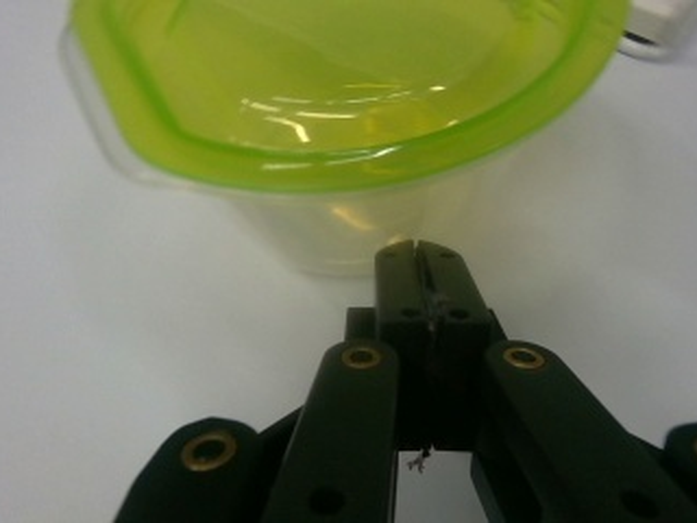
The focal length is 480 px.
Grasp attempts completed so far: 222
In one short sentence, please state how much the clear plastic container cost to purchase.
The price of the container cannot be determined from the photo.
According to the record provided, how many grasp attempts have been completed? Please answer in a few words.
222 grasp attempts
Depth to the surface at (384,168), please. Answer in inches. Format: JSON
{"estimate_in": 5.1}
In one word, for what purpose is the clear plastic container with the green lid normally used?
Storage
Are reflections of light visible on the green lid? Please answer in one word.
Yes
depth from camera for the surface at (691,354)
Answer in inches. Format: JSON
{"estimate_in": 4.5}
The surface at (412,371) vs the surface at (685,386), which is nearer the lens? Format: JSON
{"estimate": "surface at (412,371)"}
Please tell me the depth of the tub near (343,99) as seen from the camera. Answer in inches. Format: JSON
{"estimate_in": 6.4}
